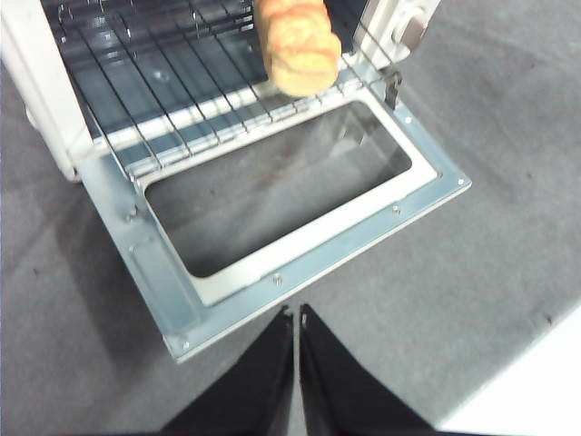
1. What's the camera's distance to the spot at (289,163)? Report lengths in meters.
0.40 meters
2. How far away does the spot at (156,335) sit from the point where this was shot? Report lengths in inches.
12 inches
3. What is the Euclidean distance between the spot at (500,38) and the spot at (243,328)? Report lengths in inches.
20 inches
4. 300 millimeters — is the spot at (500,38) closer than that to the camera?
no
